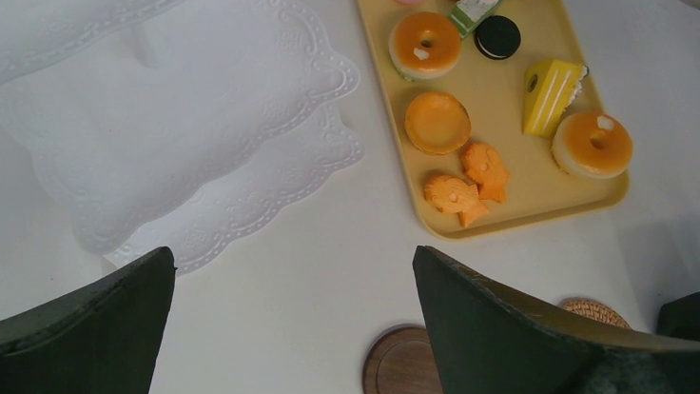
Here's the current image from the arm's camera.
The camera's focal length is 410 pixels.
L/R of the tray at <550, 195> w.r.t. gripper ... right
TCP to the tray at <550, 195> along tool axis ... 18.3 cm
